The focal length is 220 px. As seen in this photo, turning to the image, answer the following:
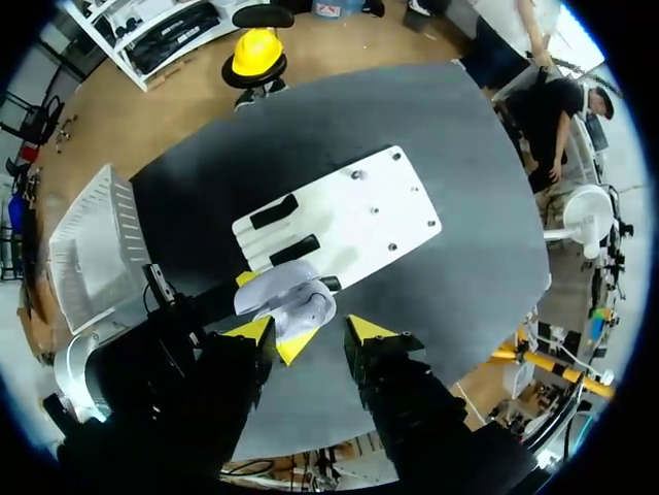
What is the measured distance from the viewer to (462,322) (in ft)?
1.08

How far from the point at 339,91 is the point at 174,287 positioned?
1.475ft

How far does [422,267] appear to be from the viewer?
32.6 centimetres

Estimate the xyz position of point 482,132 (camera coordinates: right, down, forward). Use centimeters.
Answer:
(37.8, -24.7, 34.7)

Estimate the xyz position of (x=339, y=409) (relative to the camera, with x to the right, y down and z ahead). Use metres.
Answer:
(0.040, 0.311, 0.310)

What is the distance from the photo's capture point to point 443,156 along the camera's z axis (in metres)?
0.34

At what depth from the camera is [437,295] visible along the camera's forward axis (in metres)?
0.33

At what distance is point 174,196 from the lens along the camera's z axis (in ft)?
1.02

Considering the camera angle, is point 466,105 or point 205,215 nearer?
point 205,215

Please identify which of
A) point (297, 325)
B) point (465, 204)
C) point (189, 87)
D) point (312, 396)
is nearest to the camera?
point (297, 325)

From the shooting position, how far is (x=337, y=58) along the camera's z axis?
1.11m

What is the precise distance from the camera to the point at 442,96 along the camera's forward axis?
1.129ft

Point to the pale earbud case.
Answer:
(283,297)

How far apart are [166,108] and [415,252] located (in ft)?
5.58

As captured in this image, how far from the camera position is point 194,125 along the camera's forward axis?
3.488 ft

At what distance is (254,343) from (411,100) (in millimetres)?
463

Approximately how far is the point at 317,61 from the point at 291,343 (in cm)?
160.3

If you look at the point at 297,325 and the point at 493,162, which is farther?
the point at 493,162
